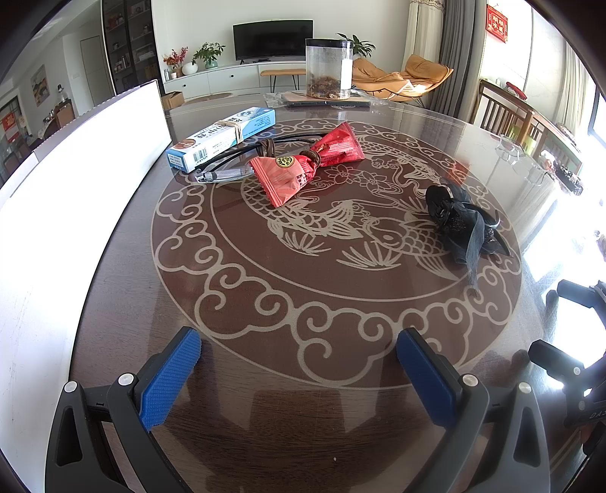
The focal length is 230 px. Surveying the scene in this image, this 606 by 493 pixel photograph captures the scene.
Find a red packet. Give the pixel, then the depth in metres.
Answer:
(303, 163), 0.170 metres

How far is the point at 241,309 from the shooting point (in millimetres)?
127

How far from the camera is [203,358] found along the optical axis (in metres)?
0.11

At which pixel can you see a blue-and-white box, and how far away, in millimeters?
(224, 138), 222 millimeters

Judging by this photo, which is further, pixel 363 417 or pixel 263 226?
pixel 263 226

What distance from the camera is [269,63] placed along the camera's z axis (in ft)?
6.00

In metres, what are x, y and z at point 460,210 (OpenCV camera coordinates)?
(0.115, -0.037, 0.131)

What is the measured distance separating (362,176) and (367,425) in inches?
7.77

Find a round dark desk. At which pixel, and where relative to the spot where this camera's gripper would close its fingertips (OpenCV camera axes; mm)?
(114, 296), offset (-131, -11, -1)

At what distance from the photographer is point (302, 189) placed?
18.9 cm

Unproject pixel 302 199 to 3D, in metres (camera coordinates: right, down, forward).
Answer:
(0.005, -0.051, 0.181)

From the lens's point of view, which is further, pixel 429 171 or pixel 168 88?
pixel 168 88

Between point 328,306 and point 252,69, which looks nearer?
point 328,306

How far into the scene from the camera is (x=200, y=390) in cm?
9.9

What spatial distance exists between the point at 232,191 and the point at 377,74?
2.13m

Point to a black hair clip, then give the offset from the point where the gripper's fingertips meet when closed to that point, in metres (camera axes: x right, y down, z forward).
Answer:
(462, 223), offset (0.118, -0.063, 0.002)

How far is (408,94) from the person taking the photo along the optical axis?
1.33 meters

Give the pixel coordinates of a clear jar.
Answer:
[328, 68]

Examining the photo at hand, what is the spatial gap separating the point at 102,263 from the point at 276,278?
151 mm

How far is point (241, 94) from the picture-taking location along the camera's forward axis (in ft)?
6.98

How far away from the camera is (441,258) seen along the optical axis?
5.76 inches

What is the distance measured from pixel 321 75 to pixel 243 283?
390 mm
